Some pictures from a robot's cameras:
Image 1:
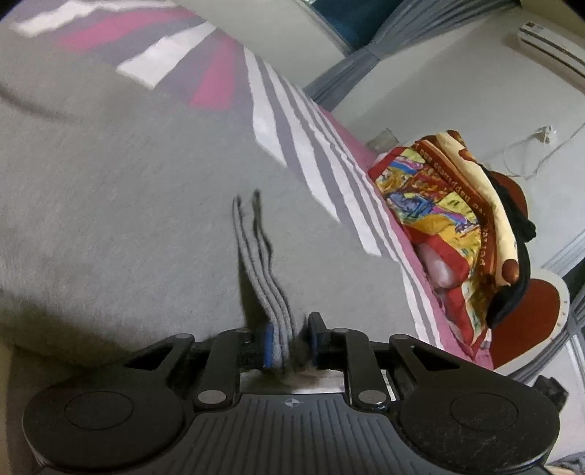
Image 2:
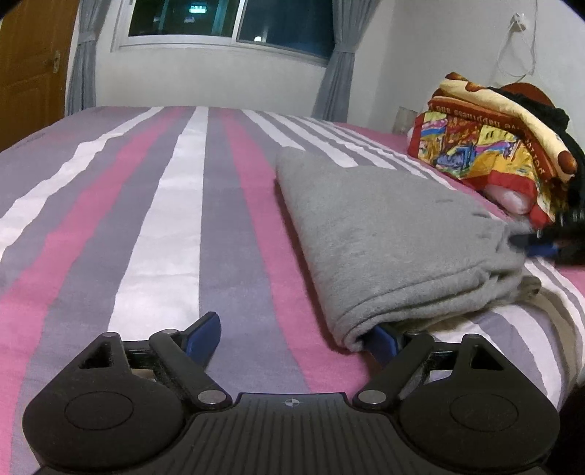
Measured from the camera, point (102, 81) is 120 cm away.
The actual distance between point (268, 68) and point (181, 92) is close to 62 cm.
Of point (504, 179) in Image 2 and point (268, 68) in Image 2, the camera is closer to point (504, 179) in Image 2.
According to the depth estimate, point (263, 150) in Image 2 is 49 cm from the camera.
